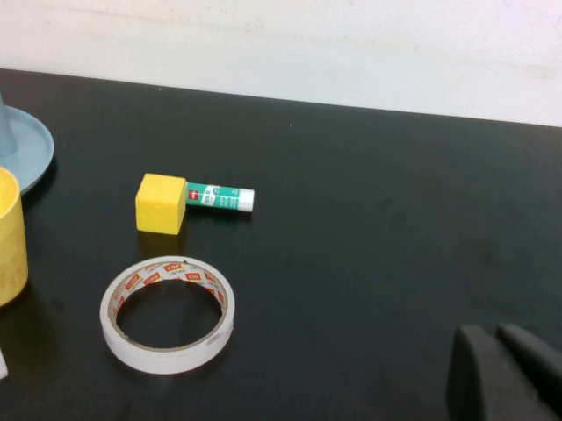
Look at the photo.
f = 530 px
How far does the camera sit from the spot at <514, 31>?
Close to 25.0 in.
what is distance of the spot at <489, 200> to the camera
It's roughly 21.8 in from the lens.
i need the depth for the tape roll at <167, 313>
Looks like 15.6 in.
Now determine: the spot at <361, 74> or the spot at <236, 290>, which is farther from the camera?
That's the spot at <361, 74>.
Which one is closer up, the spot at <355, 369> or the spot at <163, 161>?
Should be the spot at <355, 369>.
